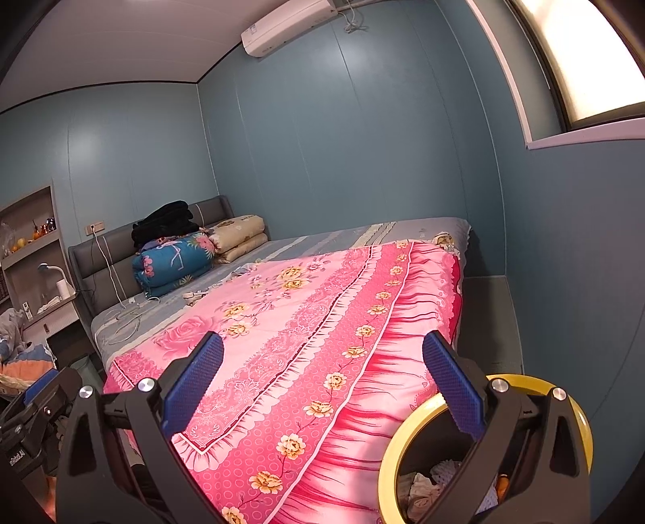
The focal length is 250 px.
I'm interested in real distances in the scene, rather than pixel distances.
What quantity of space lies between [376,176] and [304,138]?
27.71 inches

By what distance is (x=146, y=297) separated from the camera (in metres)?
1.53

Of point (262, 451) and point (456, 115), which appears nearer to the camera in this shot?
point (262, 451)

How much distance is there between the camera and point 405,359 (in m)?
0.47

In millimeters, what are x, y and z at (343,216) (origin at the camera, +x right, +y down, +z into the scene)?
(155, -370, 2002)

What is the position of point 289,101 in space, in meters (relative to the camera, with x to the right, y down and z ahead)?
(-0.306, -1.397, 1.823)

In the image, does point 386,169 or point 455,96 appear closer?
point 455,96

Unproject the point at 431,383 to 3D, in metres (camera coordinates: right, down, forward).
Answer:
(0.202, 0.230, 0.397)

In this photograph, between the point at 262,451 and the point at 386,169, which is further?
the point at 386,169

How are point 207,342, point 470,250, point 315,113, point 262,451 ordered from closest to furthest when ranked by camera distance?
point 207,342 → point 262,451 → point 470,250 → point 315,113

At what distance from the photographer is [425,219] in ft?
5.24

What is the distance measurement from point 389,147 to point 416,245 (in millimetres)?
990

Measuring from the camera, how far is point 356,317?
0.68m

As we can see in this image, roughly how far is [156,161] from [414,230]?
251.6 centimetres

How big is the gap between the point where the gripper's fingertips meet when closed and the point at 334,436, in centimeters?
31.4

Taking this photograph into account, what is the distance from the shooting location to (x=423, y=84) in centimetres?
127.1

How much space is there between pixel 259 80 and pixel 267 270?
1.90m

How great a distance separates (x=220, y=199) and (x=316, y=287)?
2.21 metres

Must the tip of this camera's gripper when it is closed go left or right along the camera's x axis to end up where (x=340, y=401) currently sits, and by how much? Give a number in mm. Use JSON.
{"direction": "right", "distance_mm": 28}

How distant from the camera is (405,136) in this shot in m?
1.50

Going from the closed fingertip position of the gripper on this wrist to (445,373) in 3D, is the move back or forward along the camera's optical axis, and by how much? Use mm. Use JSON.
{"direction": "back", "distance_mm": 34}

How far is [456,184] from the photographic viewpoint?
145.2cm

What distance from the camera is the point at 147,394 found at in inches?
2.45

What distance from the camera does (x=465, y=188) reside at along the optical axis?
1.42 m

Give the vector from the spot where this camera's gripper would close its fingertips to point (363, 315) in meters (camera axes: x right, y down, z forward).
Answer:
(0.108, 0.114, 0.547)

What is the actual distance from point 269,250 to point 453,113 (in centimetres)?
175.6

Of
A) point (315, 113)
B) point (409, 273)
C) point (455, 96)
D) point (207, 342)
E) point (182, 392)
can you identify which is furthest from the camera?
point (315, 113)
